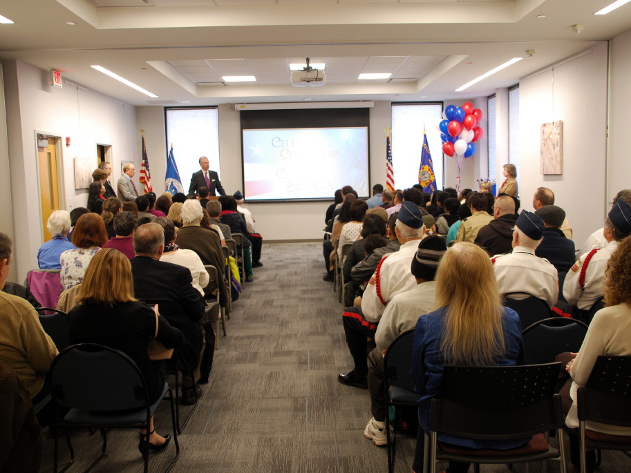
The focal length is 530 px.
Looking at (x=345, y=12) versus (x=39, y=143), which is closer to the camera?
(x=345, y=12)

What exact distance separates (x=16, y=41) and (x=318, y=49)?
11.6 ft

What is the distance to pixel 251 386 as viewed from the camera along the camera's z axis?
4.00 m

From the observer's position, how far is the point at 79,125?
903cm

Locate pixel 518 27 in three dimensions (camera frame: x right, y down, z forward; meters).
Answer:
(2.29, -2.37, 5.99)

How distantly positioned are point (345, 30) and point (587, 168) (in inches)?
158

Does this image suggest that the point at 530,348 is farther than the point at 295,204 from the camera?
No

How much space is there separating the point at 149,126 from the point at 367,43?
7256 mm

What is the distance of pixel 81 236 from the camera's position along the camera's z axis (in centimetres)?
357

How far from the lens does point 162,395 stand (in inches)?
108

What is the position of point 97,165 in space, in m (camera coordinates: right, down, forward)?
(-4.02, -1.31, 9.89)

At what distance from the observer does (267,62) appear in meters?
8.45

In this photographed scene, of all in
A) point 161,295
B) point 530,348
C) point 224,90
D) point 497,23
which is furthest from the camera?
point 224,90

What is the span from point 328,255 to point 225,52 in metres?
3.17

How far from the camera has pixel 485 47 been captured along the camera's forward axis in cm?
690

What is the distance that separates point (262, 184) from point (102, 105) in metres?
3.73

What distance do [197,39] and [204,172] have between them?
433cm

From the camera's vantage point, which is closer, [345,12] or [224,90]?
[345,12]

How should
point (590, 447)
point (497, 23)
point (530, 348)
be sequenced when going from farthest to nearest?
point (497, 23)
point (530, 348)
point (590, 447)

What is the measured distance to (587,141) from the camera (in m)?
7.38

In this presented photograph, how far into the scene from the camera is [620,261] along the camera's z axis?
2070 millimetres

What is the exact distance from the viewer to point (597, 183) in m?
7.18

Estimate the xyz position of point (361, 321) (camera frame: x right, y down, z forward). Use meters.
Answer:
(0.31, 0.58, 3.63)
